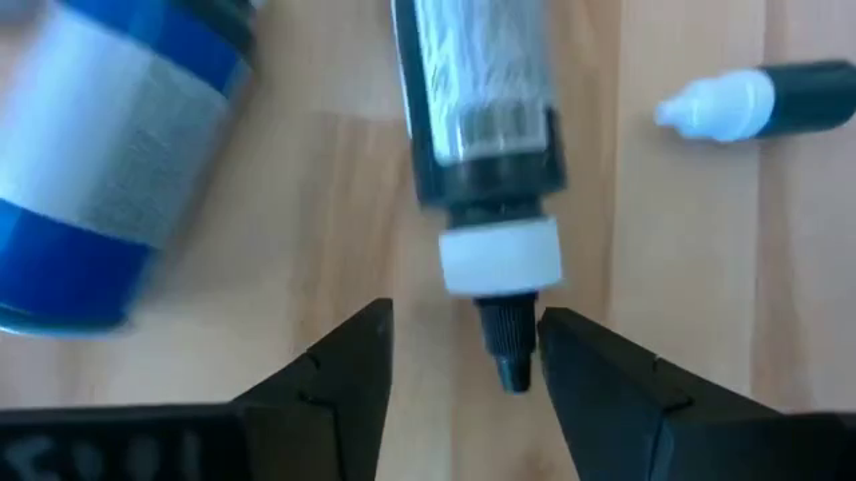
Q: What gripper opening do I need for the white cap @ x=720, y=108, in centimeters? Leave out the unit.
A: 1.6
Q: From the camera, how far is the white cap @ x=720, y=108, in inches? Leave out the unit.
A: 4.2
